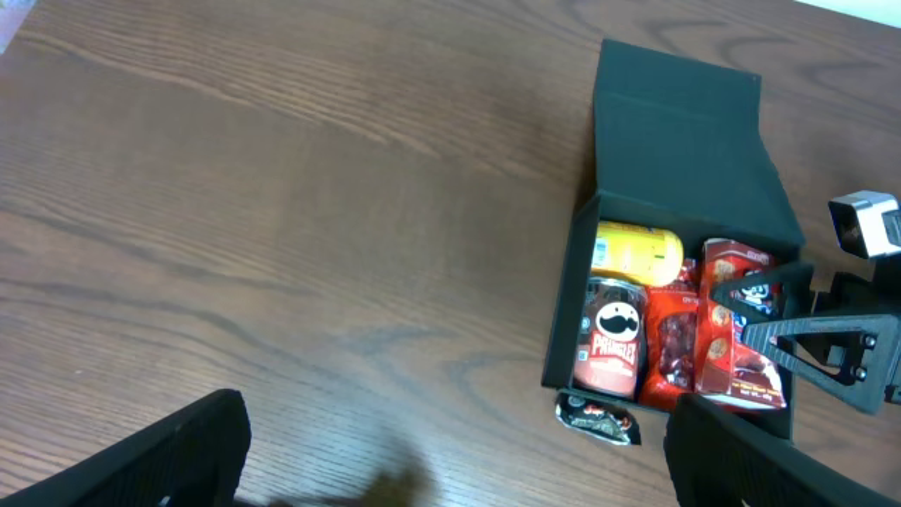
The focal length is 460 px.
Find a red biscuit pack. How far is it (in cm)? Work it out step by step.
Location: (670, 321)
Endpoints: (665, 408), (675, 282)
Size in the image = √((675 - 665)² + (408 - 282)²) = 126 px
True size ≈ 12.3 cm
Distance = focal length × true size / size in the image = 460 × 12.3 / 126 = 44.9 cm
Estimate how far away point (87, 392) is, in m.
0.438
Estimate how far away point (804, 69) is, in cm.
56.3
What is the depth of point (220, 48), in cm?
53.4
